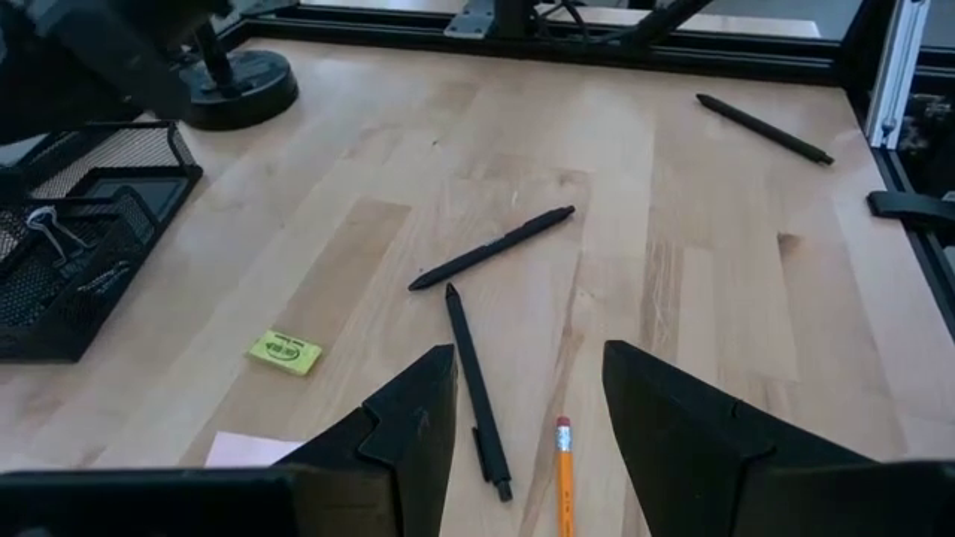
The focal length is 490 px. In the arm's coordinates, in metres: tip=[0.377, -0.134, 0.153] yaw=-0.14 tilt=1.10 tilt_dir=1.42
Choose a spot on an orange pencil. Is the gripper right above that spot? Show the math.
Orange pencil: at (564, 455)
Where the gripper would land: below the picture
Gap right in the picture: about 0.035 m
Gap up in the picture: about 0.040 m
Picture right, in the arm's axes = (cos(yaw), sin(yaw)) = (cos(-0.14), sin(-0.14)) = (0.990, -0.140)
Picture up, in the arm's axes = (-sin(yaw), cos(yaw)) = (0.140, 0.990)
Move = gap right * picture right + gap up * picture up = 0.035 * (0.990, -0.140) + 0.040 * (0.140, 0.990) = (0.040, 0.035) m
Target = tip + move = (0.377, -0.134) + (0.040, 0.035) = (0.417, -0.099) m
Distance to move = sqrt(0.040^2 + 0.035^2) = 0.053 m
Lined up (within 0.02 m)? 0.053 >= 0.02, so no
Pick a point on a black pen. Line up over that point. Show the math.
Black pen: at (552, 217)
Where the gripper would land: below the picture
Gap right in the picture: about 0.046 m
Gap up in the picture: about 0.225 m
Picture right, in the arm's axes = (cos(yaw), sin(yaw)) = (cos(-0.14), sin(-0.14)) = (0.990, -0.140)
Picture up, in the arm's axes = (-sin(yaw), cos(yaw)) = (0.140, 0.990)
Move = gap right * picture right + gap up * picture up = 0.046 * (0.990, -0.140) + 0.225 * (0.140, 0.990) = (0.077, 0.216) m
Target = tip + move = (0.377, -0.134) + (0.077, 0.216) = (0.454, 0.082) m
Distance to move = sqrt(0.077^2 + 0.216^2) = 0.229 m
Lined up before moving (within 0.02 m)? 0.229 >= 0.02, so no
